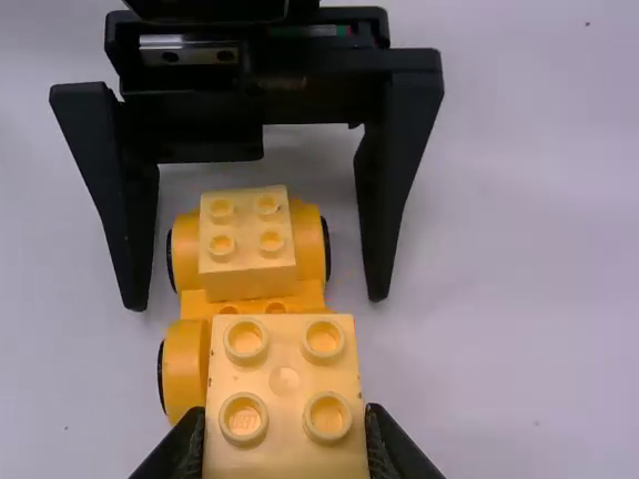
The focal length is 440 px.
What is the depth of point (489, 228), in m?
0.199
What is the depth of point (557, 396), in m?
0.155
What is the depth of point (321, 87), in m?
0.156
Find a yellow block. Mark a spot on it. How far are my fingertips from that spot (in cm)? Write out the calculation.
Where the fingertips would meet: pixel (288, 430), depth ≈ 9.5 cm
Yellow block: pixel (285, 460), depth ≈ 8.4 cm
Ahead = object depth - fingertip depth = 8.4 - 9.5 = -1.1 cm
Right of the fingertips ≈ -0.1 cm
Down from the fingertips ≈ 0.2 cm
Distance = √(ahead² + right² + down²) = √((-1.1)² + (-0.1)² + 0.2²) = 1.1 cm
